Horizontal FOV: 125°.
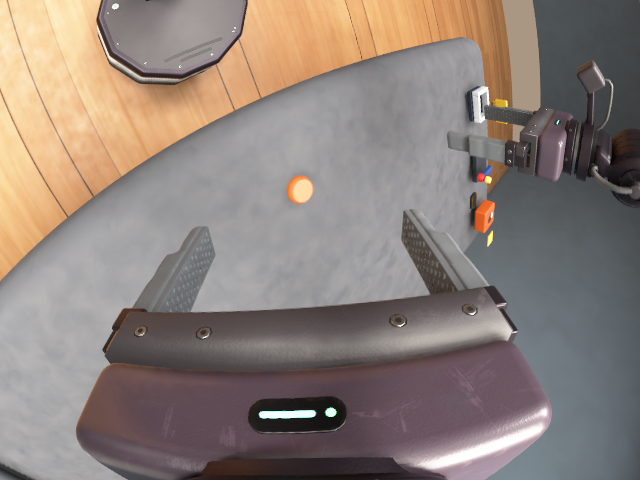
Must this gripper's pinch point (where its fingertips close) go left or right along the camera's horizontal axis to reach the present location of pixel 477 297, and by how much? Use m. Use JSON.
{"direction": "right", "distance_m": 0.053}

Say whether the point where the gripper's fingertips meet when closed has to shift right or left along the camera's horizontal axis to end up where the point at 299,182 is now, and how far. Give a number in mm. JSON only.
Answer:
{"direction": "left", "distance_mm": 26}

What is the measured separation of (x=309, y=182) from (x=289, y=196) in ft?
0.137

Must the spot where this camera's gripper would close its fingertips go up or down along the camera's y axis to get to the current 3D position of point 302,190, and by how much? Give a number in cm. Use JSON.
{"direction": "up", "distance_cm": 7.9}

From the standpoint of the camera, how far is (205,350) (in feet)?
0.212

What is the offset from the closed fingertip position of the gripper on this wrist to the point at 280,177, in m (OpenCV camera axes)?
(-0.056, -0.098, 0.301)

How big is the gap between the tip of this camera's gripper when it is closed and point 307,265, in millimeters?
412

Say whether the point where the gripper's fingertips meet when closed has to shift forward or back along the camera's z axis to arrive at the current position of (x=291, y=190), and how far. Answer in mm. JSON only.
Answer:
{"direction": "forward", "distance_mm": 310}

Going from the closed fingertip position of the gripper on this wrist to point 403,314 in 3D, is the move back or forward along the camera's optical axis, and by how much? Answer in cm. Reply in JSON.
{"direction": "back", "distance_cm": 9.2}

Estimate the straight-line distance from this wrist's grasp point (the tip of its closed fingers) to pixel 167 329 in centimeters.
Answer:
10.3

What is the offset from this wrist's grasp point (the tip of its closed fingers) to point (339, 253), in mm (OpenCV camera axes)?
(49, 33, 455)

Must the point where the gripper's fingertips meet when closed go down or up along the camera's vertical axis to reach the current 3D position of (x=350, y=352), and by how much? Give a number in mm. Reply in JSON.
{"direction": "down", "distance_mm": 30}

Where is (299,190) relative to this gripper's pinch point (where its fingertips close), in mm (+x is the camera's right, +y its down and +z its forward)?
(-26, -78, 317)

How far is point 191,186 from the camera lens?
37.8 centimetres

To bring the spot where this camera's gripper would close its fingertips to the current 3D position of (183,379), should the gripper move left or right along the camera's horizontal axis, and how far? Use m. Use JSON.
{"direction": "left", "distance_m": 0.023}

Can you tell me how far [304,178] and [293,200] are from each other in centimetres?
4.1

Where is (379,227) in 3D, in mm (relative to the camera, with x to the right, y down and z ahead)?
(140, -29, 676)

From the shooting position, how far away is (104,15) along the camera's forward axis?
0.511 metres

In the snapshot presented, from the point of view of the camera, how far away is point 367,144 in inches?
22.05

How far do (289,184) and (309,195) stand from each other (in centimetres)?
4.2
